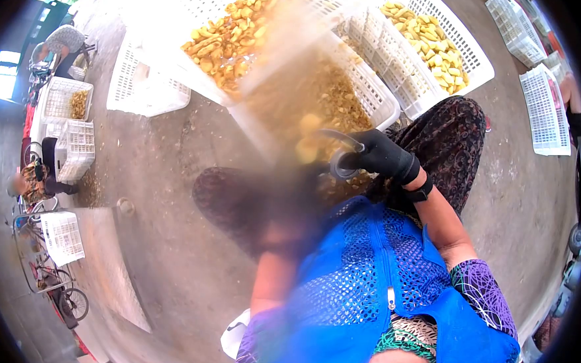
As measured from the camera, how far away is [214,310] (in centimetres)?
87.3

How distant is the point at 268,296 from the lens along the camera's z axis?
334 millimetres

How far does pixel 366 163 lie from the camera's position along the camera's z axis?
31.5cm

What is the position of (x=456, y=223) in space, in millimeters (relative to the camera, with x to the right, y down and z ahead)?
(288, 72, 258)

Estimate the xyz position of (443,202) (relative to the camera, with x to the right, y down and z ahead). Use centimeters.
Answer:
(25.9, 3.5, 27.2)

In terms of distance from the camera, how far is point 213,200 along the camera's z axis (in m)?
0.376

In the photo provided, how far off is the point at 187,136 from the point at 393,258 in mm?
902

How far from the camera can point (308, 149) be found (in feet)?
0.983

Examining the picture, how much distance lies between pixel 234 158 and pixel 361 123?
50.5 centimetres

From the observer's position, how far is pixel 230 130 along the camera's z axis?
31.28 inches

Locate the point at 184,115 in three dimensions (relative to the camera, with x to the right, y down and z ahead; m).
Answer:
(-0.500, -0.317, 0.839)

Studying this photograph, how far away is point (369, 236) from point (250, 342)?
264 millimetres

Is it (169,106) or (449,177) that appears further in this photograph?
(169,106)

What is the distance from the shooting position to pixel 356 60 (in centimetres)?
43.7

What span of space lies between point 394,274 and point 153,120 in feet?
3.795

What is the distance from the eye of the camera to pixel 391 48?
0.493 metres

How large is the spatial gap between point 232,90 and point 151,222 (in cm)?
86.9

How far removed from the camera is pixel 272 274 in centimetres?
33.9

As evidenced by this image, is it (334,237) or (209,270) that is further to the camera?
(209,270)

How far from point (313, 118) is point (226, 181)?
0.213 m
